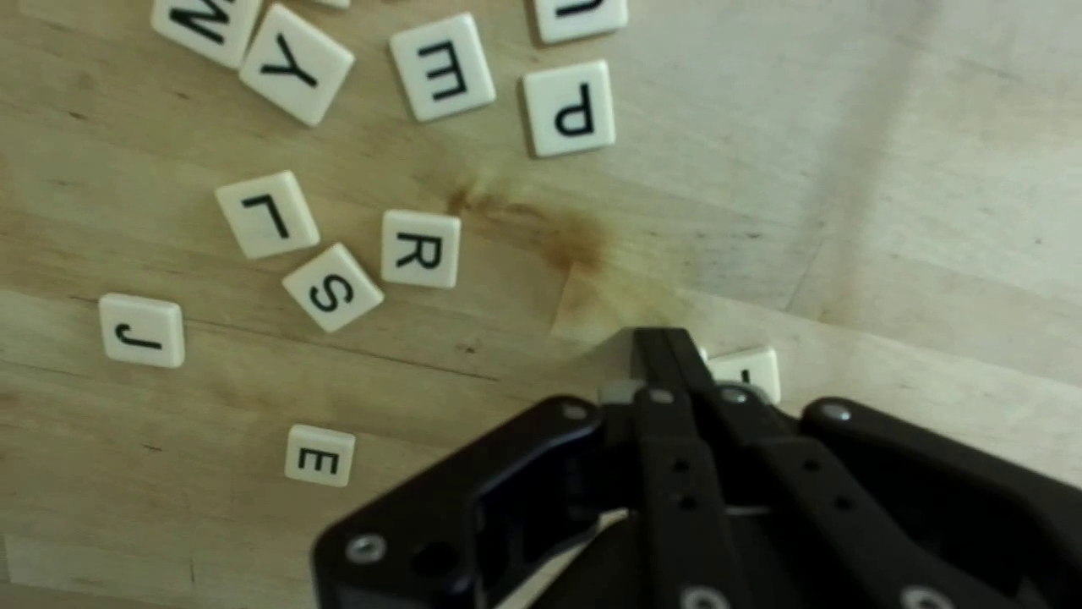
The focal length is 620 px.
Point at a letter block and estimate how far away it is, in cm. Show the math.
Position in the image: (332, 288)
Opposite edges: (310, 261), (356, 318)
Size in the image = sqrt((356 - 310)**2 + (318 - 261)**2) = 73 px
Physical size ~ 1.8 cm
Depth = focal length * physical size / size in the image = 620 * 1.8 / 73 = 15.3 cm
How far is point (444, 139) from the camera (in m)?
0.146
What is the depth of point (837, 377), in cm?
18.0
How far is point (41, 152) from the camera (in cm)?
14.5
